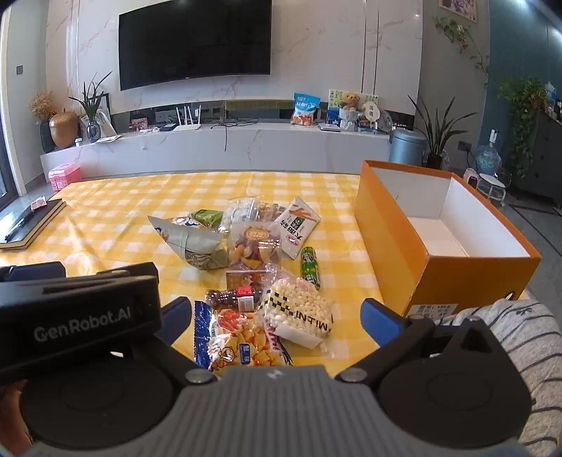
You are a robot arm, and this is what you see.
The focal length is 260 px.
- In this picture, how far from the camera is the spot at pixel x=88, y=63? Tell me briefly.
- Approximately 1.49 m.
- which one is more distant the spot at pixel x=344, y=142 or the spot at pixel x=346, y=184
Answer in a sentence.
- The spot at pixel x=344, y=142 is further away.
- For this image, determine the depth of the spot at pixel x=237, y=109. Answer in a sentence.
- It's 1.83 m away.
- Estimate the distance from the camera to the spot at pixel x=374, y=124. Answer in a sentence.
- The spot at pixel x=374, y=124 sits about 1.74 m away.
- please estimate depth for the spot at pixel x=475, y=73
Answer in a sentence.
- That's 1.47 m.
